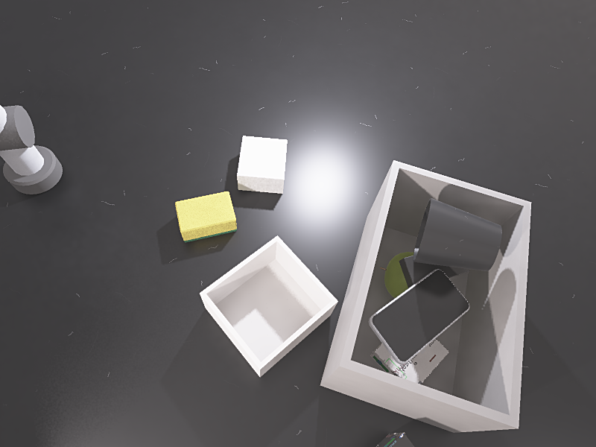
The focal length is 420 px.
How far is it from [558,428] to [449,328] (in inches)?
7.87

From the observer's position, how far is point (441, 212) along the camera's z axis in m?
0.538

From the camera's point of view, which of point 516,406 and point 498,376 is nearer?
point 516,406

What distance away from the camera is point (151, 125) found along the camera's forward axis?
0.808 m

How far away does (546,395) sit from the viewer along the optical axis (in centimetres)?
62.9

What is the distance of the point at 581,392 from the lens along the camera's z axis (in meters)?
0.636

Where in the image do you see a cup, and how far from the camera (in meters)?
(457,238), 0.528 meters

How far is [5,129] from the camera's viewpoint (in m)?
0.604

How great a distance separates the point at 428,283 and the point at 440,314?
45mm

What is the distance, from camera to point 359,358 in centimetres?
63.0

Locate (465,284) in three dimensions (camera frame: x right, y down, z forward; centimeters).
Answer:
(28.2, 10.3, 70.0)

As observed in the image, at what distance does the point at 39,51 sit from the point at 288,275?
717 mm

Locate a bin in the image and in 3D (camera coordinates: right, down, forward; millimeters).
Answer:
[268, 304], at (-46, 128, 658)

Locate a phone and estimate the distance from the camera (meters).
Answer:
[419, 316], 0.547 meters

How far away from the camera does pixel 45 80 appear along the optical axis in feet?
2.758

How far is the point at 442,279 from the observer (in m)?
0.583

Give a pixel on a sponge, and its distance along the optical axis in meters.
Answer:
[205, 216], 0.680 meters

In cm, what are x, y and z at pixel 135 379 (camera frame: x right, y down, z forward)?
(-23.2, 22.2, 59.4)

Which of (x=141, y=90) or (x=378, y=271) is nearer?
(x=378, y=271)

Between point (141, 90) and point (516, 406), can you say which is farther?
point (141, 90)

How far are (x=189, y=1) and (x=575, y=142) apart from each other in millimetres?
919
